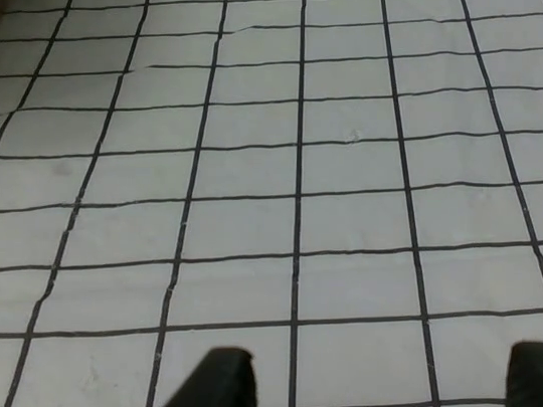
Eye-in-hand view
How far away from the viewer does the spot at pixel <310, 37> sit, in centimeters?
~52.5 cm

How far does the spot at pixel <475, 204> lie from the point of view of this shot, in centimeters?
~39.1 cm

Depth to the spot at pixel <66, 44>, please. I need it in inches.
~21.0 in

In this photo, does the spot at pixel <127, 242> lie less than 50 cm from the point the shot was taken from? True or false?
true

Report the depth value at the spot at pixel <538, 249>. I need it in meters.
~0.364 m

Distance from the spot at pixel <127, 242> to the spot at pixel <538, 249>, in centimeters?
~17.0 cm

